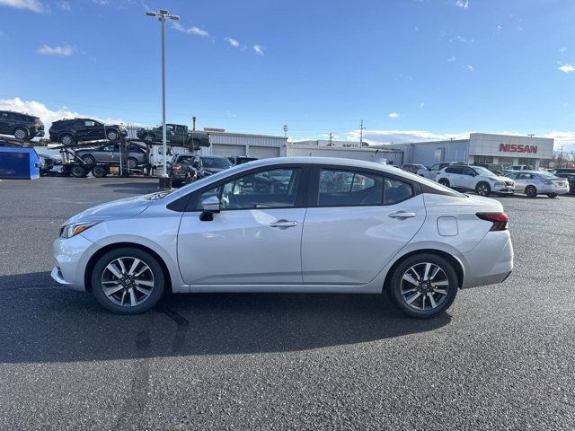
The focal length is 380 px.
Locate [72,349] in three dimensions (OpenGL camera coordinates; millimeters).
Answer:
(-1802, -1125, -3154)

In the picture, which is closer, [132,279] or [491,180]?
[132,279]

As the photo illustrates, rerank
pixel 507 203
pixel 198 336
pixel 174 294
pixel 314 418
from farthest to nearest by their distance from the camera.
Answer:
pixel 507 203, pixel 174 294, pixel 198 336, pixel 314 418

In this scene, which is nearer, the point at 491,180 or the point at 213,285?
the point at 213,285

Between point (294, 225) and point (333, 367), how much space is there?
1.32 m

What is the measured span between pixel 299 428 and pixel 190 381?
3.03 feet

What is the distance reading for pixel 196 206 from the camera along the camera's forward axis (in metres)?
3.72

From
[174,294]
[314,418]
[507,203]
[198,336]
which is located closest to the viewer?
[314,418]

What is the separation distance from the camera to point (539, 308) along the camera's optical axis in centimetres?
428

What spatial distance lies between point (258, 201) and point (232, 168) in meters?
0.54

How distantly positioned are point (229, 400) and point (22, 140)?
90.8 ft

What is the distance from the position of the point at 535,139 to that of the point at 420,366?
186 feet

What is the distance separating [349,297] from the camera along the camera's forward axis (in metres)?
4.51

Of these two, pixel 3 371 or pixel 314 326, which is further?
pixel 314 326

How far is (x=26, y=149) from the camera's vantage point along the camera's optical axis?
21859mm

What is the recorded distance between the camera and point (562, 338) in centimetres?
359

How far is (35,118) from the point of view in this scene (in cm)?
2408

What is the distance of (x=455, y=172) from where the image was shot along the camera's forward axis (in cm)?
2150

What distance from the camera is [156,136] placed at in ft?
91.5

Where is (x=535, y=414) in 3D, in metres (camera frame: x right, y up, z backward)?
(1.65, -1.33, -2.51)

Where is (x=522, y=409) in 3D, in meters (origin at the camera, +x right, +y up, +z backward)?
(1.59, -1.32, -2.55)

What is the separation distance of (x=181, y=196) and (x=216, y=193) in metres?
0.35

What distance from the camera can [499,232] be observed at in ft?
12.8
